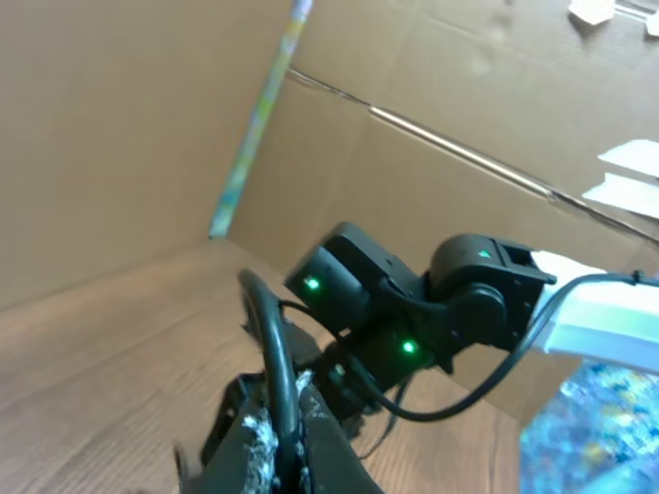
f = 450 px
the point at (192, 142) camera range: 83.8 cm
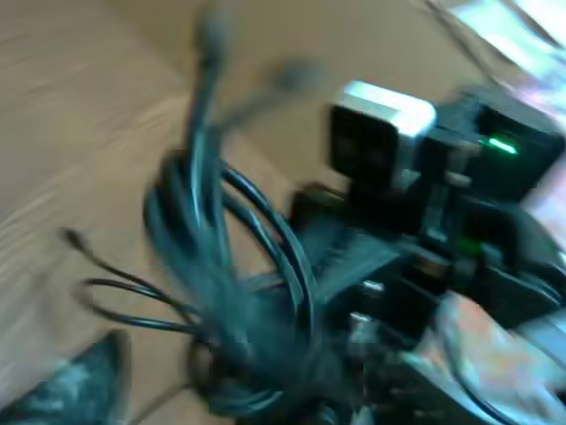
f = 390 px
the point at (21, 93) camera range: 51.1 cm
